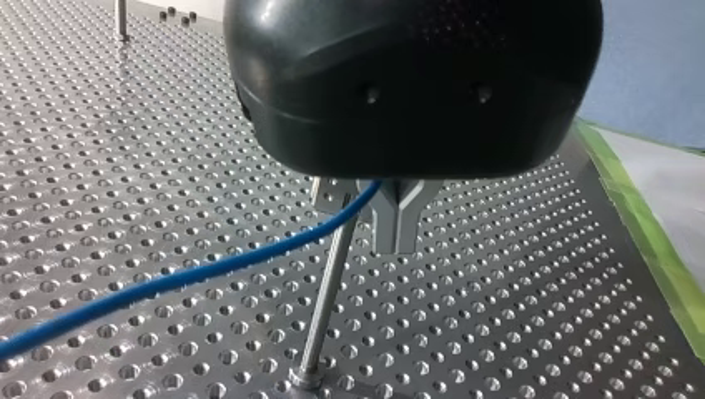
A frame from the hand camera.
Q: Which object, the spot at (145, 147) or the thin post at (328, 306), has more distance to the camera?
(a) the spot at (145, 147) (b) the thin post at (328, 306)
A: (a)
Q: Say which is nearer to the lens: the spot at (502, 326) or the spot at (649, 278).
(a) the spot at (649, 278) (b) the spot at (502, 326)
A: (b)
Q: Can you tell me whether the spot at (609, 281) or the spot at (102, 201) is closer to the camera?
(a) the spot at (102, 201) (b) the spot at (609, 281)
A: (a)
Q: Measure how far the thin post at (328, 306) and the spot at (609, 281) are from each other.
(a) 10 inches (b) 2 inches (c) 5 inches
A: (a)
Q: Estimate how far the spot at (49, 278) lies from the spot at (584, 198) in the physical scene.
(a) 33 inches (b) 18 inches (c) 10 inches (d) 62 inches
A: (b)
